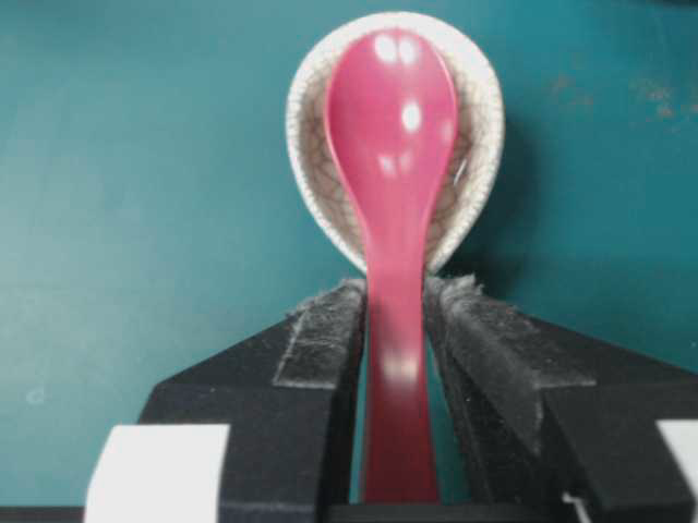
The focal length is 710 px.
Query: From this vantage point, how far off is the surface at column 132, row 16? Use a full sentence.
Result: From where the picture was taken, the surface at column 132, row 16 is about 263 millimetres away.
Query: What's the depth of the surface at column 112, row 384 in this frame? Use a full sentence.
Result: In this image, the depth of the surface at column 112, row 384 is roughly 204 millimetres.
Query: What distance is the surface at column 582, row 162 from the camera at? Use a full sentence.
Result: The surface at column 582, row 162 has a depth from the camera of 222 millimetres.
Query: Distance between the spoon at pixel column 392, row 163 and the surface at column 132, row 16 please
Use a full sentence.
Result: The estimated distance from the surface at column 132, row 16 to the spoon at pixel column 392, row 163 is 132 millimetres.
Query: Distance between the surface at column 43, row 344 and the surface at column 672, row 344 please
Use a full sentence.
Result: A straight line from the surface at column 43, row 344 to the surface at column 672, row 344 would be 181 millimetres long.
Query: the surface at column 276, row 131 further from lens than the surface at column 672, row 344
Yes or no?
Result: Yes.
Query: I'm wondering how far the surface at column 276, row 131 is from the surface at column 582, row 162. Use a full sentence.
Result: The vector from the surface at column 582, row 162 to the surface at column 276, row 131 has a length of 99 millimetres.
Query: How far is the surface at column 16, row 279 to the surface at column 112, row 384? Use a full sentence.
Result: The direct distance between the surface at column 16, row 279 and the surface at column 112, row 384 works out to 49 millimetres.
